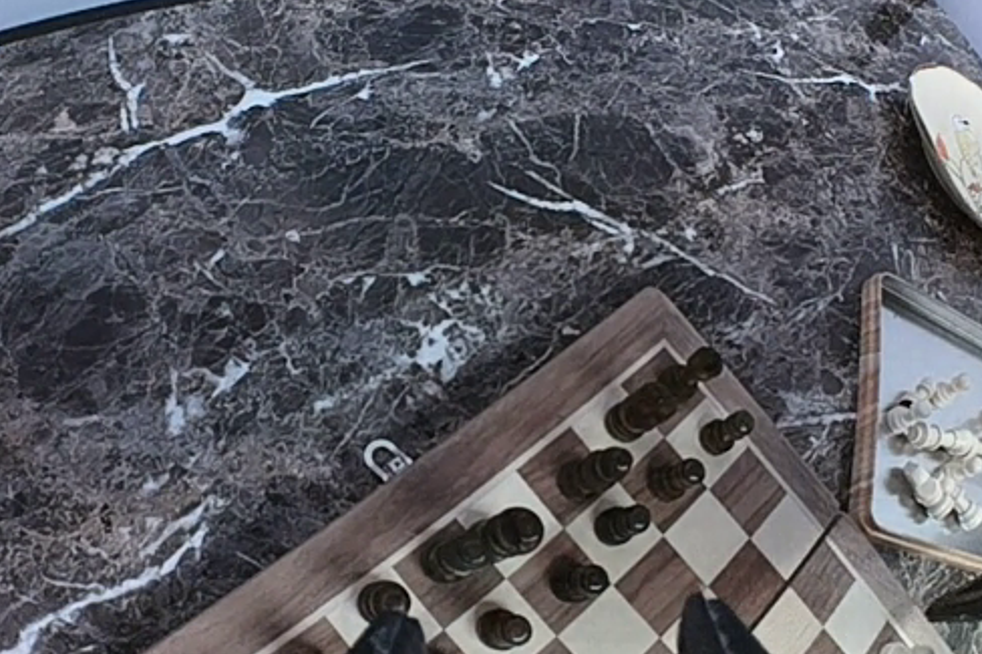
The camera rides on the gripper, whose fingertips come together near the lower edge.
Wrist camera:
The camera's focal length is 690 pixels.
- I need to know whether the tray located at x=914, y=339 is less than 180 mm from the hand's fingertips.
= No
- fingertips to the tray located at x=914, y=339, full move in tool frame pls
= Right by 240 mm, down by 116 mm, forward by 287 mm
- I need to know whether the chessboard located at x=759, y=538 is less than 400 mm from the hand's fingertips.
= Yes
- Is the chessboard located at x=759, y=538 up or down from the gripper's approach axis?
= Down
